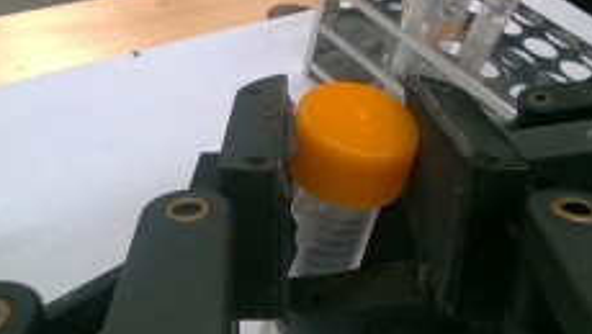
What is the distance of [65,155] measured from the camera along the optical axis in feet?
0.936

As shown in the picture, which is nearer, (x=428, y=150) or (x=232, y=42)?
(x=428, y=150)

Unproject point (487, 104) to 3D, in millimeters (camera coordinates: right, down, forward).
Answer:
(91, -30, 264)

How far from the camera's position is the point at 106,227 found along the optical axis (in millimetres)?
261

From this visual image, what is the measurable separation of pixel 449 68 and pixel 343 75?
8.5 cm

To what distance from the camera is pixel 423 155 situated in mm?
92

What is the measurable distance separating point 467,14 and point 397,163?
249mm

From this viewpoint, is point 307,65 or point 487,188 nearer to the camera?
point 487,188

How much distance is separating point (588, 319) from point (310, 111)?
50mm

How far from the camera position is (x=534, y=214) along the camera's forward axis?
2.72 inches

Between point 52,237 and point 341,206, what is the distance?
0.646 feet

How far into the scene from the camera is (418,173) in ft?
0.309

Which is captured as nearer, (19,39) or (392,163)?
(392,163)

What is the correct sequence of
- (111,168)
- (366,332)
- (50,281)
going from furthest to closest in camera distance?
(111,168) > (50,281) > (366,332)

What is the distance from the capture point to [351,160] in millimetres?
89

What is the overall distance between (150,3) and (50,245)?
0.808ft

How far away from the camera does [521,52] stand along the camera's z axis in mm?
292

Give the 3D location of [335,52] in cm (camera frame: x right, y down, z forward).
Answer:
(2.5, -7.2, 34.8)

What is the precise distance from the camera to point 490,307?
8.1 cm

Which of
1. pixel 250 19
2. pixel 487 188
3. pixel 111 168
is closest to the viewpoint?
pixel 487 188

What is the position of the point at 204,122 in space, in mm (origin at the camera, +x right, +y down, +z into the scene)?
(-53, -26, 320)

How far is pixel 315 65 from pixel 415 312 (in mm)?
271

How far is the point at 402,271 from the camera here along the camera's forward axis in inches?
3.67
